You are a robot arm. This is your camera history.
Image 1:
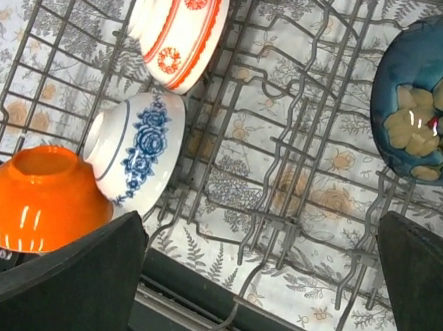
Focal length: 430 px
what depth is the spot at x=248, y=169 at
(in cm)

41.4 cm.

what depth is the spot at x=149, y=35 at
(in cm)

36.9 cm.

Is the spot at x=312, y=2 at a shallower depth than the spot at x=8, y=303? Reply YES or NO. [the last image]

NO.

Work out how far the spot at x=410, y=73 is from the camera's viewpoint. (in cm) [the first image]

25.8 cm.

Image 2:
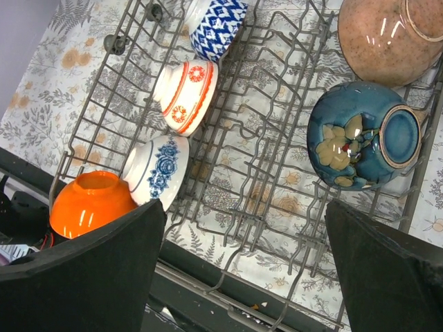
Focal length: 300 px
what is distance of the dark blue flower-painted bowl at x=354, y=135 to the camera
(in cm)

27.0 cm.

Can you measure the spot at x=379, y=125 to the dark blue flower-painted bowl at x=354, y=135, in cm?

2.3 cm.

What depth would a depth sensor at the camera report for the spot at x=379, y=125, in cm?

26.2 cm.

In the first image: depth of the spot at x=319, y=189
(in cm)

38.2 cm.

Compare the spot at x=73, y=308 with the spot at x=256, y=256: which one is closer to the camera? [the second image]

The spot at x=73, y=308.

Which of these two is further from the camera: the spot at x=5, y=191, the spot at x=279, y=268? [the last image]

The spot at x=5, y=191.

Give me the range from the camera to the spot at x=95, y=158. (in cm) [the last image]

55.2 cm.

